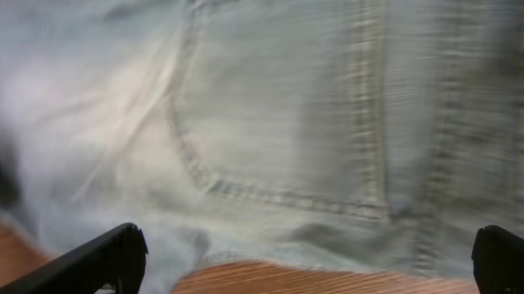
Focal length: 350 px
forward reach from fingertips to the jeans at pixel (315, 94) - 4.7 inches
